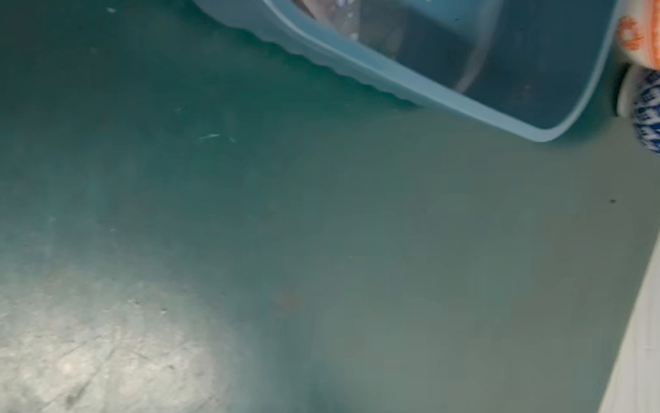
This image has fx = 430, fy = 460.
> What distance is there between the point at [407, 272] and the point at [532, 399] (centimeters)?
My estimate is 29.8 centimeters.
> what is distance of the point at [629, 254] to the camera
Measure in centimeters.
Its depth is about 60.6 centimeters.
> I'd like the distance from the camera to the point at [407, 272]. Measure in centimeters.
30.5 centimeters, roughly.
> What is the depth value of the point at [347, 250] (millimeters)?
I'd estimate 259 millimeters.
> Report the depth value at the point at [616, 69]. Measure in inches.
The depth is 17.9 inches.
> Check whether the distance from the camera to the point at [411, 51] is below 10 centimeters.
No.
